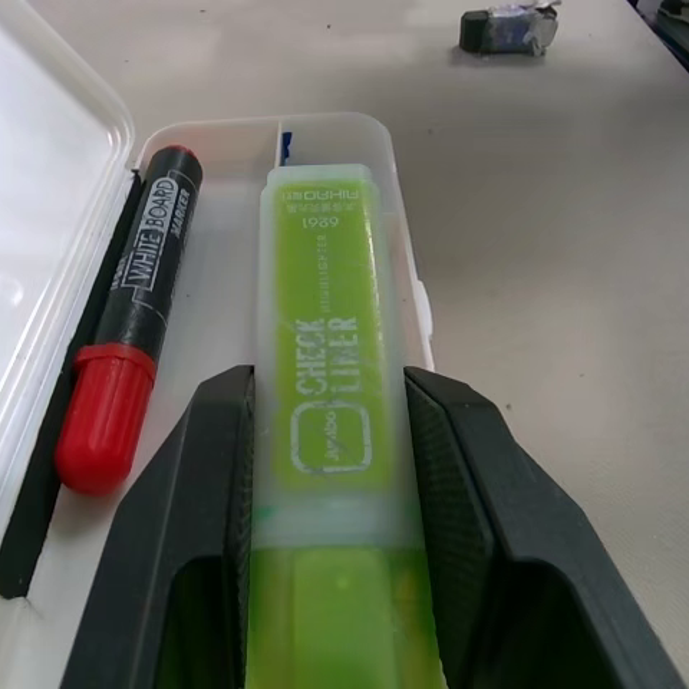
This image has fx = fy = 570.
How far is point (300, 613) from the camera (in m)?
0.073
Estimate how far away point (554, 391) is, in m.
0.138
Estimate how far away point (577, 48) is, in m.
0.254
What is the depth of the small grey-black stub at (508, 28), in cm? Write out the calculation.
Physical size ≈ 4.1 cm
Edge pixels: (460, 28), (556, 28)
Size in pixels = 556 − 460 = 96 px
Distance from the camera = focal length × physical size / size in pixels = 570 × 4.1 / 96 = 24.3 cm
